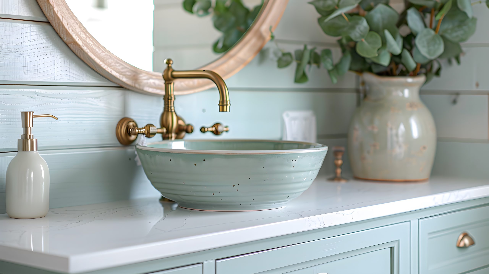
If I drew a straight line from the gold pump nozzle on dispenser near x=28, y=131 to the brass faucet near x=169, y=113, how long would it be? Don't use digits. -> one foot
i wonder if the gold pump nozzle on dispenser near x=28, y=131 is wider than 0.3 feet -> no
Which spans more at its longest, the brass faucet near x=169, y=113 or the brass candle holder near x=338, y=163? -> the brass faucet
